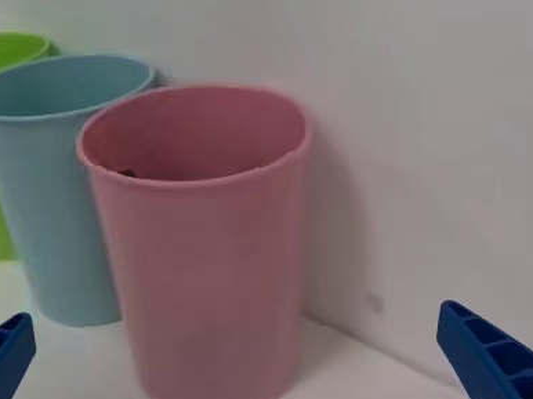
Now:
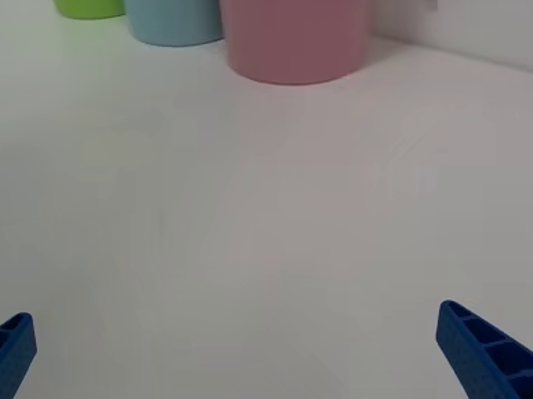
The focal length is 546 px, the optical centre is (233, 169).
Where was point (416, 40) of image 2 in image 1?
[360, 336]
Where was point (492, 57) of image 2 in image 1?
[447, 376]
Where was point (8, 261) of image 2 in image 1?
out of view
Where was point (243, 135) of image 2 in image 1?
out of view
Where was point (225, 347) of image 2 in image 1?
out of view
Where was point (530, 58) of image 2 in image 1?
hidden
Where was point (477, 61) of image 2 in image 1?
[429, 379]
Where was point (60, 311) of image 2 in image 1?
out of view
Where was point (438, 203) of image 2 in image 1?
out of view
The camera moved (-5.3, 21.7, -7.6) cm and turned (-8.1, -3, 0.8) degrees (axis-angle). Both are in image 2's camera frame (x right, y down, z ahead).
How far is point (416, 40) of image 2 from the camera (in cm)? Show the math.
Match in image 1: (360, 336)
Lens distortion: small
Corrected for the turn = (360, 336) rotated by (8.1, 3, -0.8) degrees = (388, 254)
Disparity in y = 254 - 40 = 214 px
Pixels from centre = 254 - 169 = 85 px
Depth = (focal length * move down - pixels from centre * move ahead) / disparity = (546 * 21.7 - 85 * (-7.6)) / 214 = (11848.2 - (-646)) / 214 = 12494.2 / 214 = 58.4 cm
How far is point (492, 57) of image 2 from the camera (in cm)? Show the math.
Match in image 1: (447, 376)
Lens distortion: small
Corrected for the turn = (447, 376) rotated by (8.1, 3, -0.8) degrees = (473, 292)
Disparity in y = 292 - 57 = 235 px
Pixels from centre = 292 - 169 = 123 px
Depth = (focal length * move down - pixels from centre * move ahead) / disparity = (546 * 21.7 - 123 * (-7.6)) / 235 = (11848.2 - (-934.8)) / 235 = 12783 / 235 = 54.4 cm
